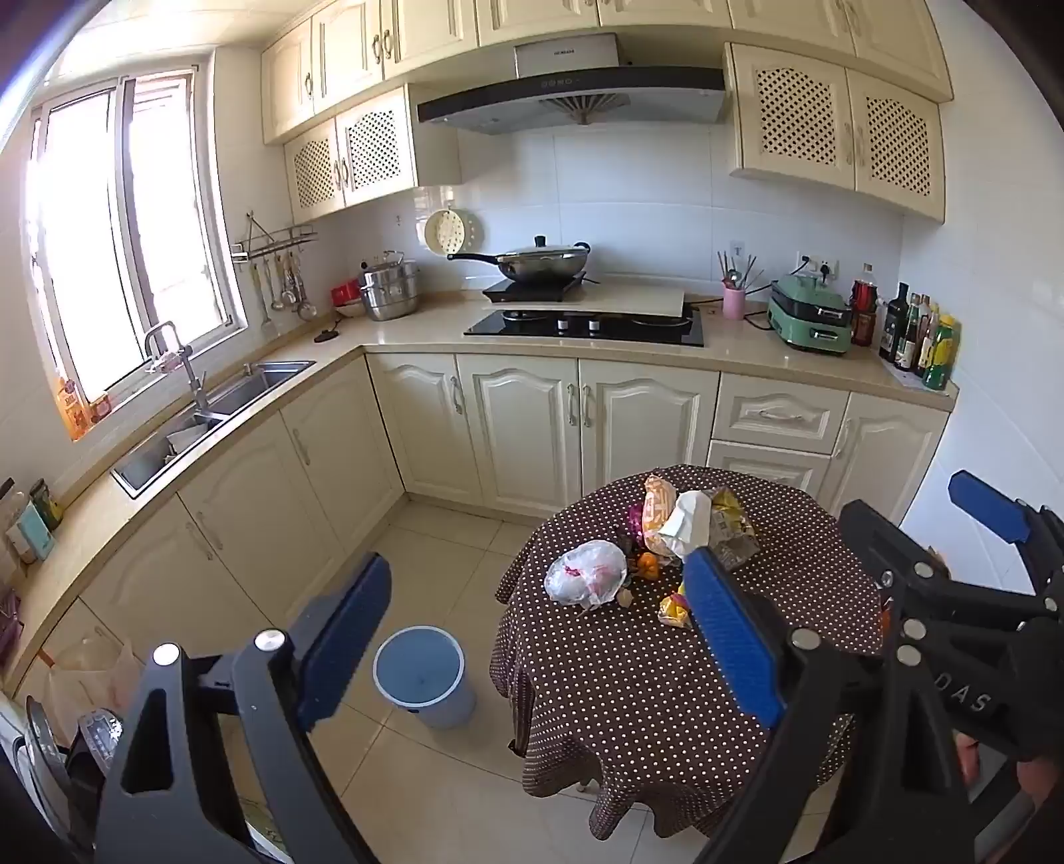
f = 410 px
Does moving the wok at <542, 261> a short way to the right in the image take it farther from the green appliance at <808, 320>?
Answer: No.
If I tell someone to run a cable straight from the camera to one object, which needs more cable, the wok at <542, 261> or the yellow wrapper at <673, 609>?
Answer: The wok.
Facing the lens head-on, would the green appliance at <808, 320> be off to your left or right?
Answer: Left.
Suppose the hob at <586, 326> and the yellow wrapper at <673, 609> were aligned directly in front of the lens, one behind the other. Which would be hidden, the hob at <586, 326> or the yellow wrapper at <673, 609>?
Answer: The hob.
